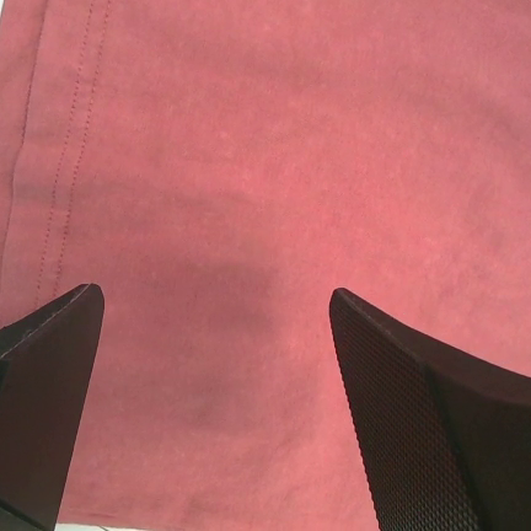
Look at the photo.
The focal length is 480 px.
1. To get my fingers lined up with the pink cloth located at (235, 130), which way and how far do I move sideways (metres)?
0.008 meters to the right
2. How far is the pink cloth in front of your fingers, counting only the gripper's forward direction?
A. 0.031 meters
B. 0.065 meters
B
